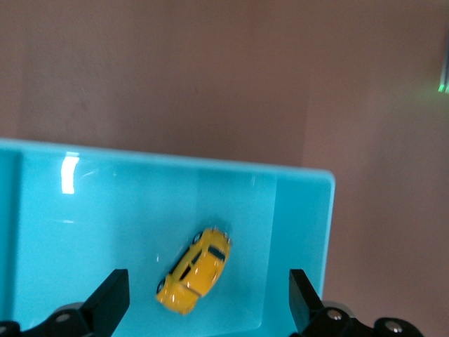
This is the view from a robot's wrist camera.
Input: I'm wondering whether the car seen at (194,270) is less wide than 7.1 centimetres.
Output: Yes
